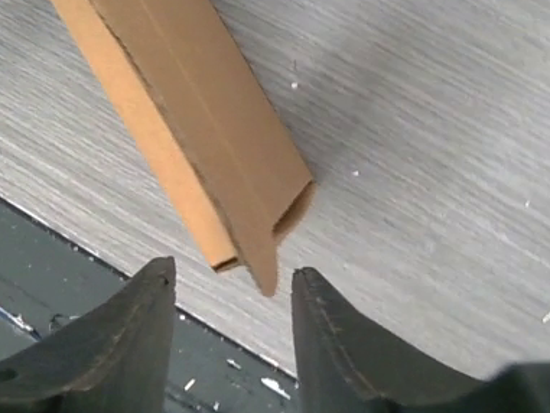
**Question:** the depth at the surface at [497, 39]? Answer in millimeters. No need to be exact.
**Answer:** 243mm

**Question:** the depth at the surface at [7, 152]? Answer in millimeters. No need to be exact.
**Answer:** 288mm

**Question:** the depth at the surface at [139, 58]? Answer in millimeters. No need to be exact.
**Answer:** 176mm

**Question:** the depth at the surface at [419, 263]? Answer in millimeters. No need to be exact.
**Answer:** 270mm

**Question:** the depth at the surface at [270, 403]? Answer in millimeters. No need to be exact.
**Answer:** 297mm

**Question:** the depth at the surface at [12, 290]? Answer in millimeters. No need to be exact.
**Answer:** 306mm

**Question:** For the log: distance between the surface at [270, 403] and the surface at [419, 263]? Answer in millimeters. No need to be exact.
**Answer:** 108mm

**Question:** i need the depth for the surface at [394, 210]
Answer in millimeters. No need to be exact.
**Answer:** 266mm

